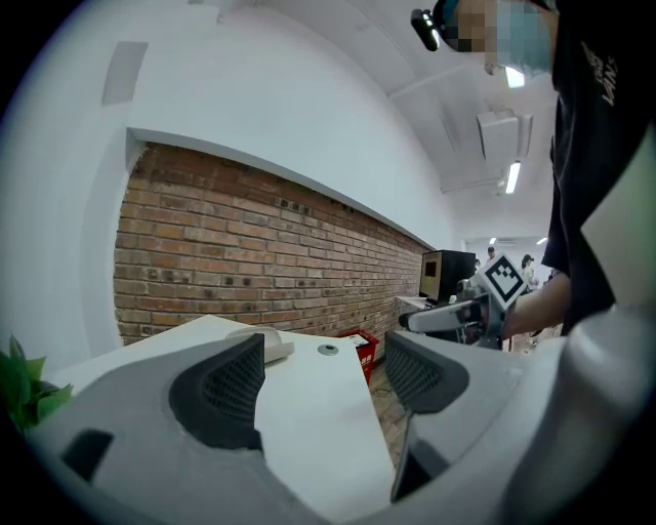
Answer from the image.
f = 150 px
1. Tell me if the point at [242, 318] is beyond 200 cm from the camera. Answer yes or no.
no
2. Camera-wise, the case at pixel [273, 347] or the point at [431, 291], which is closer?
The case at pixel [273, 347] is the nearer one.
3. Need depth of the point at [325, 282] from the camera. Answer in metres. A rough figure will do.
0.95 m, roughly.
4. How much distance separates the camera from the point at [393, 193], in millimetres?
Looks like 1235 mm.
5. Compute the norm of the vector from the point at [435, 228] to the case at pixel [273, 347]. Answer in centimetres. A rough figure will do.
Looks like 273 cm.
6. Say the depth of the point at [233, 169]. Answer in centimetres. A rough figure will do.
Estimated at 59 cm.
